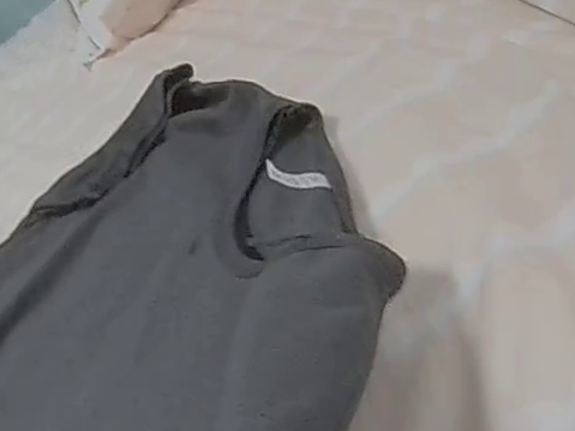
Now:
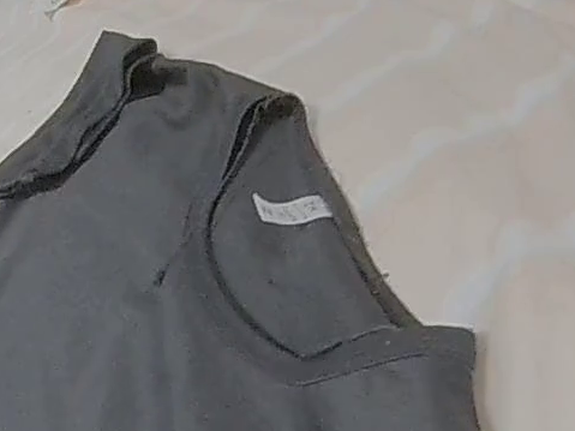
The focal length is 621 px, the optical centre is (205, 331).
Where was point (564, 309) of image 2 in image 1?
[541, 294]
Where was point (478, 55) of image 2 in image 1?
[472, 87]
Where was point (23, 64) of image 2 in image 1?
[64, 110]
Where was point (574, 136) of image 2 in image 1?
[554, 151]
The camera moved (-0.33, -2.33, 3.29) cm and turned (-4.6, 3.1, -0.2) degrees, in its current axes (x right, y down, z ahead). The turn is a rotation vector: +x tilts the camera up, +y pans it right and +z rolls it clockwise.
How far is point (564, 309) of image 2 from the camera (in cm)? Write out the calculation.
In image 1: (541, 294)
Lens distortion: too large to triangulate
Estimated depth ≈ 18.3 cm
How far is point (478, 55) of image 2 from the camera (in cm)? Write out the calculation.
In image 1: (472, 87)
Lens distortion: too large to triangulate
Estimated depth ≈ 27.9 cm
